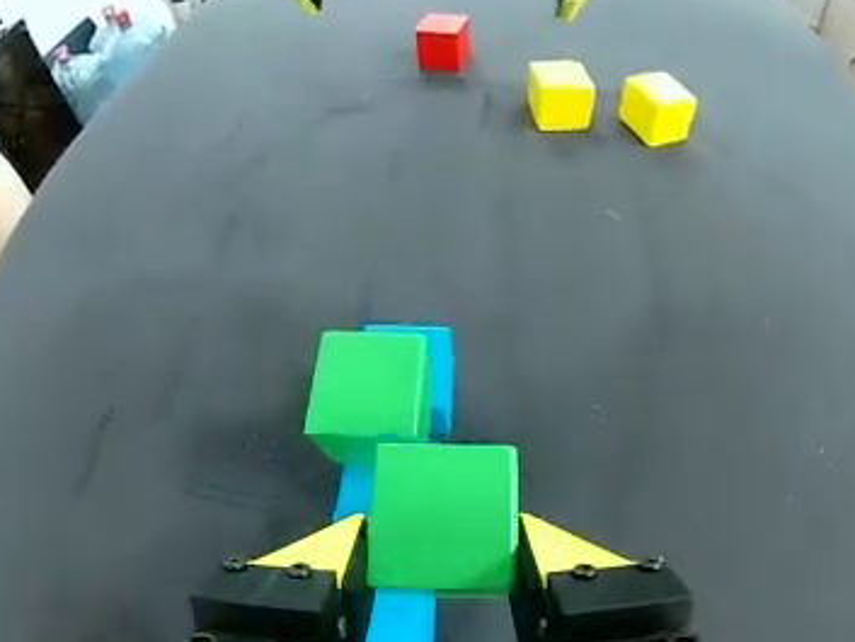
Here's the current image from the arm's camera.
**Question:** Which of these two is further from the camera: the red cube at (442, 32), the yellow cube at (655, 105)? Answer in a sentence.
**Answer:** Of the red cube at (442, 32) and the yellow cube at (655, 105), the one with the larger depth is the red cube.

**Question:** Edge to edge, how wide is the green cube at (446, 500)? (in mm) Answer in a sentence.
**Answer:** The real width of the green cube at (446, 500) is roughly 29 millimetres.

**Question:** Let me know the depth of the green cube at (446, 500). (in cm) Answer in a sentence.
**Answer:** In camera coordinates, the green cube at (446, 500) has a depth of 9.8 centimetres.

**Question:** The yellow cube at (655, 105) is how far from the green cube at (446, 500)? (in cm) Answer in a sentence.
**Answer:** The Euclidean distance from the green cube at (446, 500) to the yellow cube at (655, 105) measures 23.9 centimetres.

